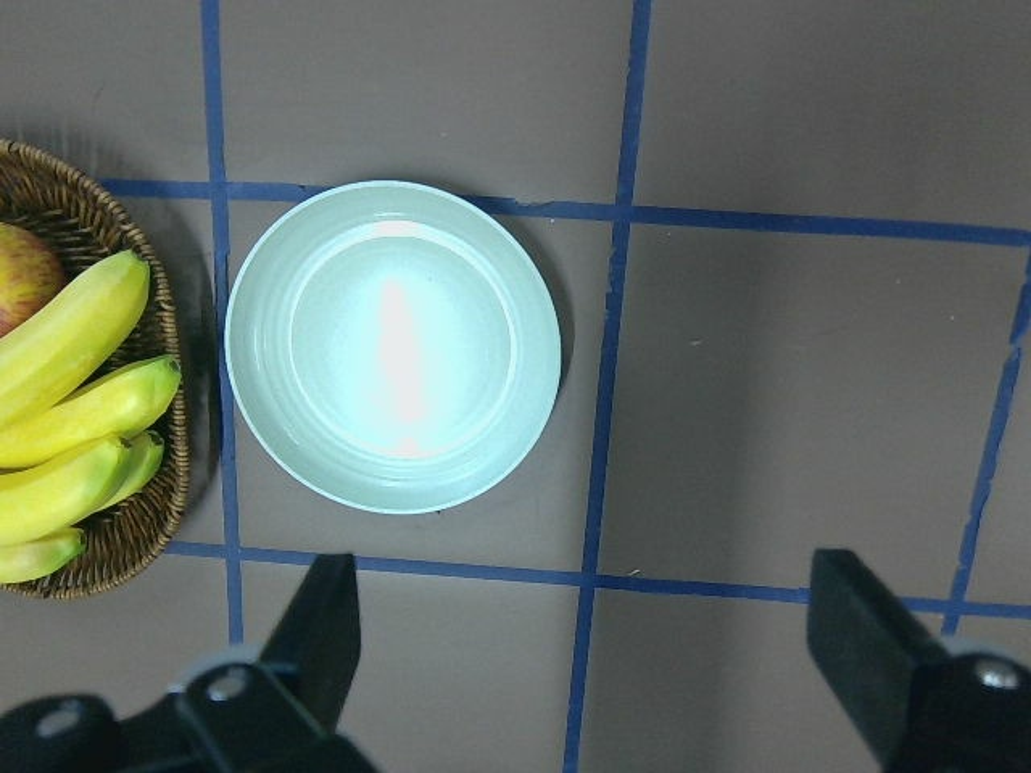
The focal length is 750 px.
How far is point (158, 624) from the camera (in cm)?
51.9
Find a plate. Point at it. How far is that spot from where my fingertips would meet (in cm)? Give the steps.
Where the fingertips would meet: at (581, 567), depth ≈ 15.9 cm
Plate: at (392, 326), depth ≈ 45.0 cm
Ahead = object depth − fingertip depth = 45.0 − 15.9 = 29.1 cm
Right of the fingertips ≈ -9.2 cm
Down from the fingertips ≈ -7.4 cm
Distance = √(ahead² + right² + down²) = √(29.1² + (-9.2)² + (-7.4)²) = 31.4 cm
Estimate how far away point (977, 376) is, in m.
0.45
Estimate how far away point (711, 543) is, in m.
0.48
